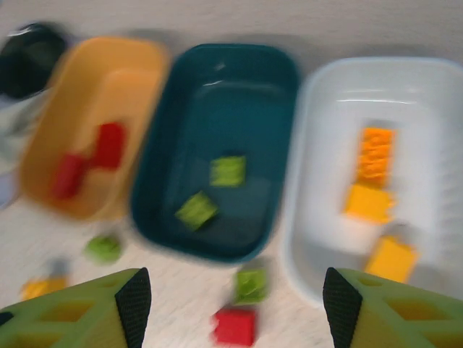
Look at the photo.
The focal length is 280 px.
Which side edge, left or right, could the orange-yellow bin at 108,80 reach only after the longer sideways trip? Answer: right
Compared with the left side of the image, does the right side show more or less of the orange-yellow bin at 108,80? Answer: less
